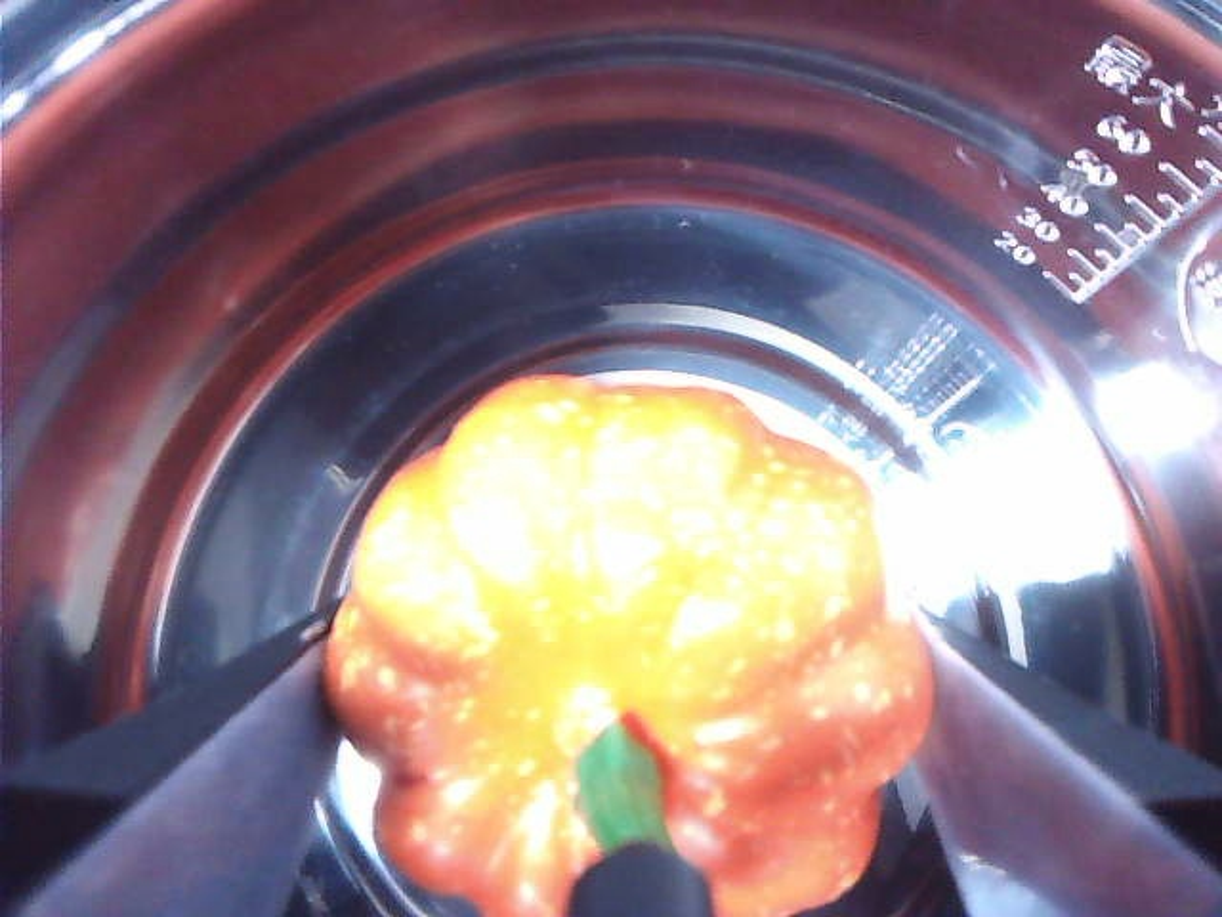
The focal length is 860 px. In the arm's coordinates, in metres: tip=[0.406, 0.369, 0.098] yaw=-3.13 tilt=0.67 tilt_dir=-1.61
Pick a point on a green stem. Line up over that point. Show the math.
Green stem: at (617, 768)
Going straight down, the gripper lands at: (625, 622)
Error right in the image ≈ -0.002 m
Error up in the image ≈ -0.019 m
Image right, in the arm's axes = (cos(yaw), sin(yaw)) = (cos(-3.13), sin(-3.13)) = (-1.000, -0.012)
Image up, in the arm's axes = (-sin(yaw), cos(yaw)) = (0.012, -1.000)
Move = error right × image right + error up × image up = -0.002 × (-1.000, -0.012) + (-0.019) × (0.012, -1.000) = (0.002, 0.019) m
Target = tip + move = (0.406, 0.369) + (0.002, 0.019) = (0.408, 0.388) m
Distance to move = √(0.002² + 0.019²) = 0.019 m
Lined up to begin with (within 0.02 m)? 0.019 < 0.02, so yes
